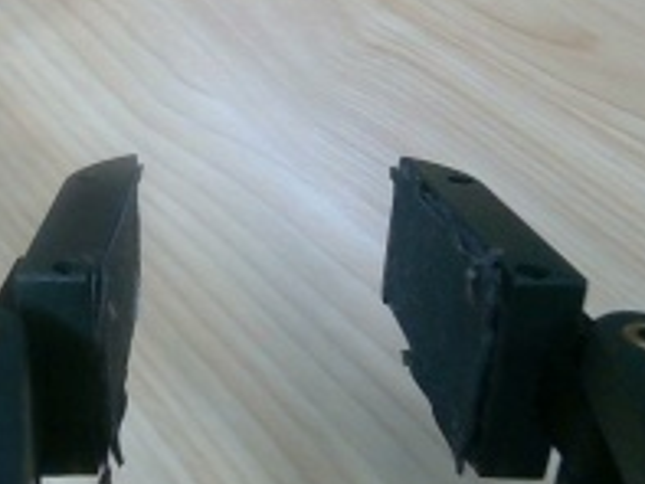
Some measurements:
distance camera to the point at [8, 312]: 6.9 centimetres.
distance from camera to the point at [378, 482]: 17.4 centimetres.
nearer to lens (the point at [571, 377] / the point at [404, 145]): The point at [571, 377].
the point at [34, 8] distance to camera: 23.0 centimetres.
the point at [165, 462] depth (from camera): 17.3 centimetres.
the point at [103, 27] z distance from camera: 22.7 centimetres.
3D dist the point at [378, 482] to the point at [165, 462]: 5.0 centimetres.
